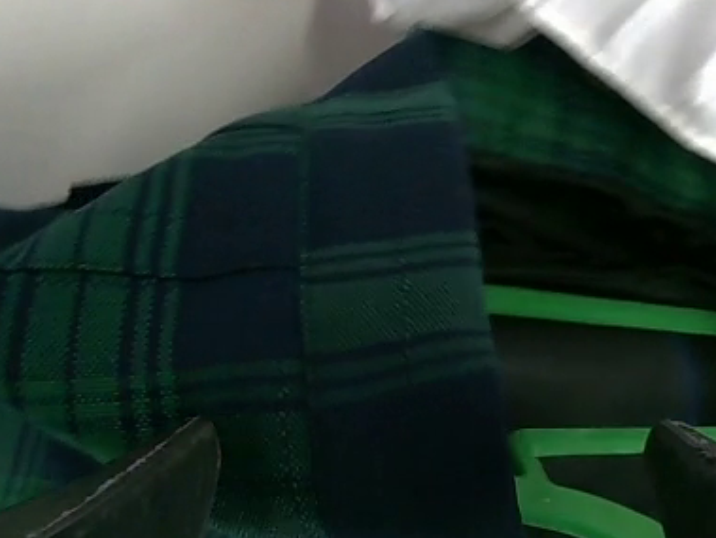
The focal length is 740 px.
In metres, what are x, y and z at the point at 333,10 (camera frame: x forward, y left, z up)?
(0.428, 0.012, 0.144)

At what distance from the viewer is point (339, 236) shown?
0.16 metres

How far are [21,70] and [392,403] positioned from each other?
25.6cm

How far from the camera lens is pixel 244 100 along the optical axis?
393mm

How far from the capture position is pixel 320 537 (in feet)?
0.47

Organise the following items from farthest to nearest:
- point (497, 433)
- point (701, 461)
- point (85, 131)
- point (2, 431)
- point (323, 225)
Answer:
1. point (85, 131)
2. point (2, 431)
3. point (323, 225)
4. point (497, 433)
5. point (701, 461)

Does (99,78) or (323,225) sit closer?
(323,225)

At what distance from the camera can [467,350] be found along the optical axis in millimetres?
142

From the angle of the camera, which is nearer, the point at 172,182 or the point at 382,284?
the point at 382,284

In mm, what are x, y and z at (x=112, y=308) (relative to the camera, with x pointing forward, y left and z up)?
(160, 51, -9)

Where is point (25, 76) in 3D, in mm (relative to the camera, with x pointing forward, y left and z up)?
(328, 136, 79)

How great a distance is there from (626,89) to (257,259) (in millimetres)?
137

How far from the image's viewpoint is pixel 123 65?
0.35 metres

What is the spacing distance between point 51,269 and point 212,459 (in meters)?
0.06

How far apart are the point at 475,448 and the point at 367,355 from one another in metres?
0.03

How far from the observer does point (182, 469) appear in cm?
12.6

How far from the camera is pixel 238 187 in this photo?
170mm

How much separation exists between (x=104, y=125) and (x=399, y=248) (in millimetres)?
235

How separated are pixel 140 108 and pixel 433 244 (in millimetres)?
245

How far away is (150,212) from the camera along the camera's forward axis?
16.9cm

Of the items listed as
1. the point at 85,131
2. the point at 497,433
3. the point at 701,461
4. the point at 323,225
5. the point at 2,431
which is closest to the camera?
the point at 701,461

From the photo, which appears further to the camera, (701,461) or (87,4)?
(87,4)

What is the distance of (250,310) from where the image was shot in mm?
155
